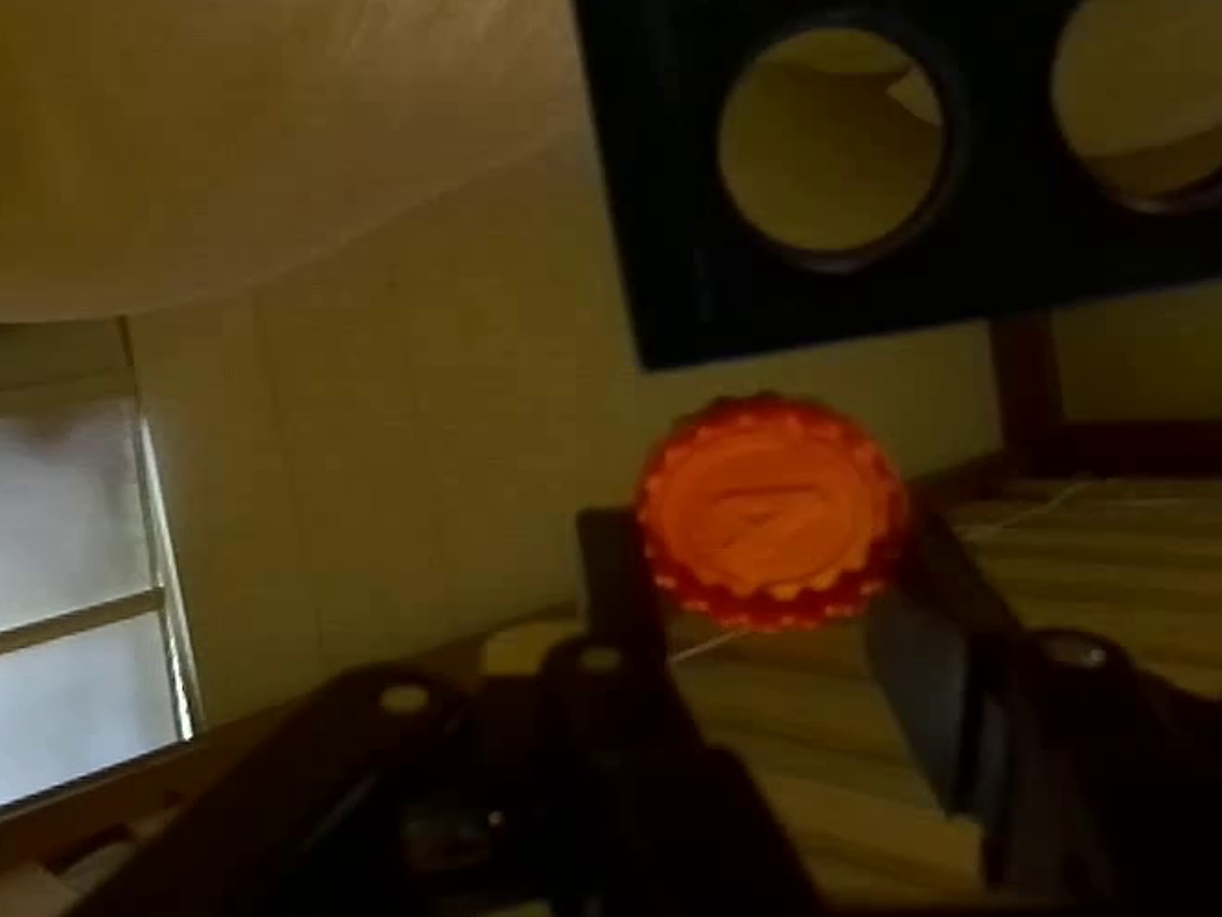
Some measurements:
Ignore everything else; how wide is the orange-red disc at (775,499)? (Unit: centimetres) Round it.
Roughly 3 cm.
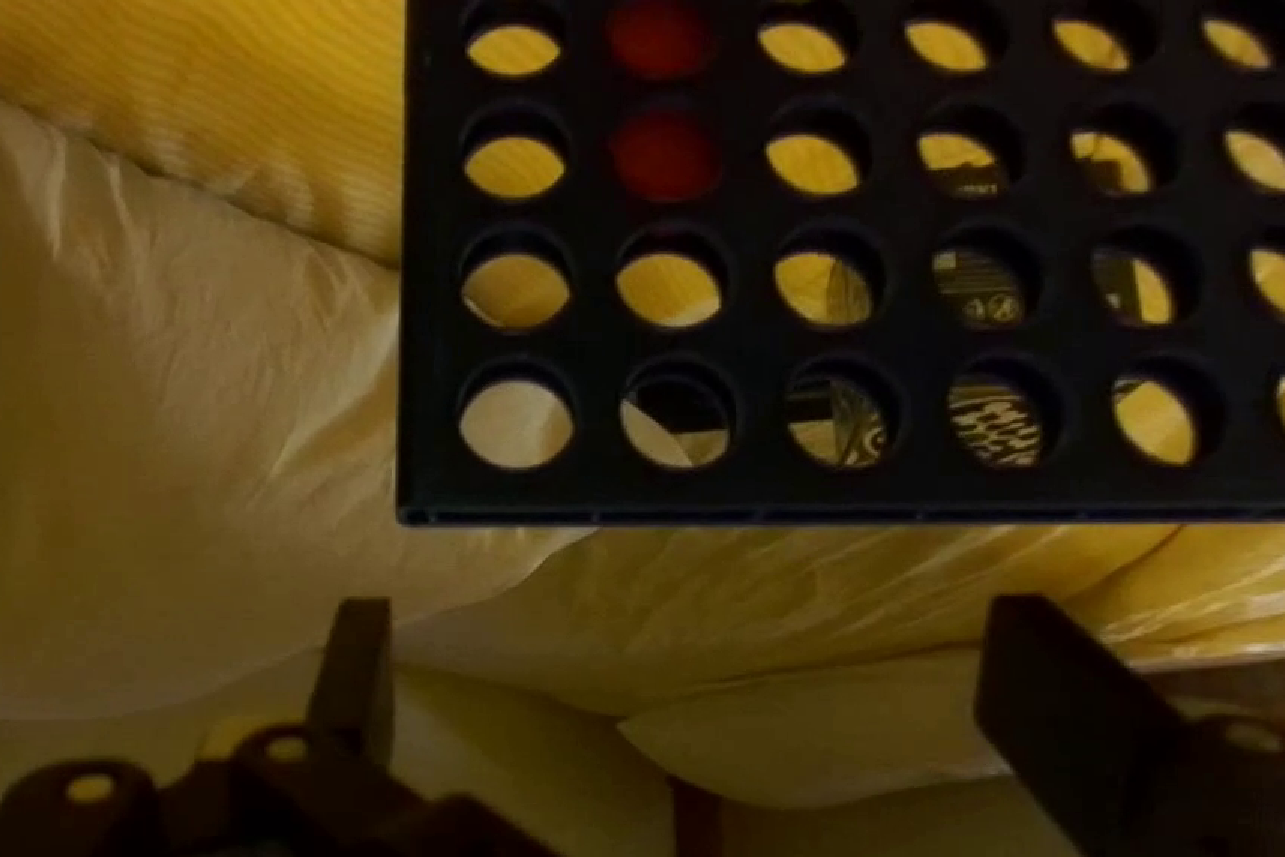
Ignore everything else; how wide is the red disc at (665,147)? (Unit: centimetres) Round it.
Roughly 2 cm.
